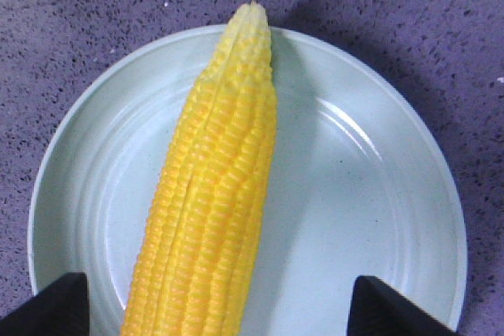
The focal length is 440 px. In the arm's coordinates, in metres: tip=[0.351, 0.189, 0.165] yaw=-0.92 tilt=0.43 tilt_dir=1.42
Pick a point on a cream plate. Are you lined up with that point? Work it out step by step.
Cream plate: at (363, 201)
Going straight down, the gripper lands at: (275, 251)
Offset right in the picture: about 0.037 m
Offset up in the picture: about 0.024 m
Picture right, in the arm's axes = (cos(yaw), sin(yaw)) = (cos(-0.92), sin(-0.92)) = (0.606, -0.796)
Picture up, in the arm's axes = (-sin(yaw), cos(yaw)) = (0.796, 0.606)
Move = offset right * picture right + offset up * picture up = 0.037 * (0.606, -0.796) + 0.024 * (0.796, 0.606) = (0.042, -0.015) m
Target = tip + move = (0.351, 0.189) + (0.042, -0.015) = (0.393, 0.174) m
Length of the move = sqrt(0.042^2 + (-0.015)^2) = 0.045 m
Lined up (within 0.02 m)? 0.045 >= 0.02, so no
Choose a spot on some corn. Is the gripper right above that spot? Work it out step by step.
Corn: at (198, 255)
Going straight down, the gripper lands at: (275, 251)
Offset right in the picture: about -0.022 m
Offset up in the picture: about 0.004 m
Picture right, in the arm's axes = (cos(yaw), sin(yaw)) = (cos(-0.92), sin(-0.92)) = (0.606, -0.796)
Picture up, in the arm's axes = (-sin(yaw), cos(yaw)) = (0.796, 0.606)
Move = offset right * picture right + offset up * picture up = -0.022 * (0.606, -0.796) + 0.004 * (0.796, 0.606) = (-0.010, 0.020) m
Target = tip + move = (0.351, 0.189) + (-0.010, 0.020) = (0.341, 0.209) m
Length of the move = sqrt((-0.010)^2 + 0.020^2) = 0.022 m
Lined up (within 0.02 m)? 0.022 >= 0.02, so no
